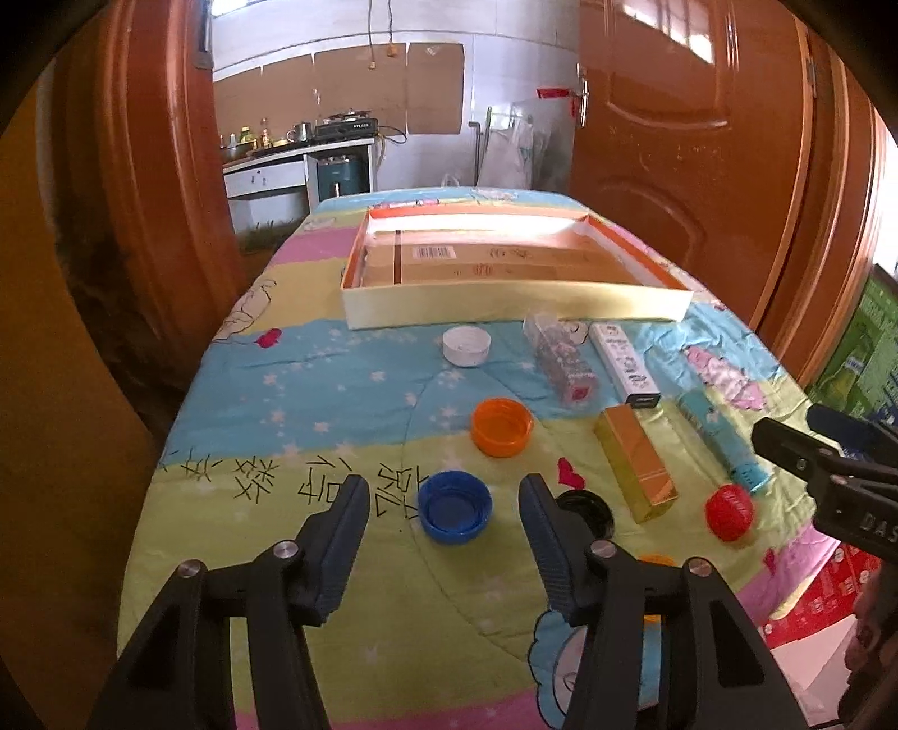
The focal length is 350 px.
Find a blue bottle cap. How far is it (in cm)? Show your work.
Pixel: (455, 507)
Opposite edges: (417, 507), (492, 507)
Size in the image = 492 - 417 = 75 px
True size ≈ 3.1 cm
Depth = focal length × true size / size in the image = 350 × 3.1 / 75 = 14.5 cm
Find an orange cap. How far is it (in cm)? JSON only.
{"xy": [501, 427], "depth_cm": 17.2}
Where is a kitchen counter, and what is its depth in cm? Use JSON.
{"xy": [292, 152], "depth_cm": 123.3}
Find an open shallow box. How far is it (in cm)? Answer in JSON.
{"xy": [517, 306], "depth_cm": 24.5}
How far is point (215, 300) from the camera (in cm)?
25.0
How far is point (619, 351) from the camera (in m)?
0.213
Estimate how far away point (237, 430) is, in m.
0.170
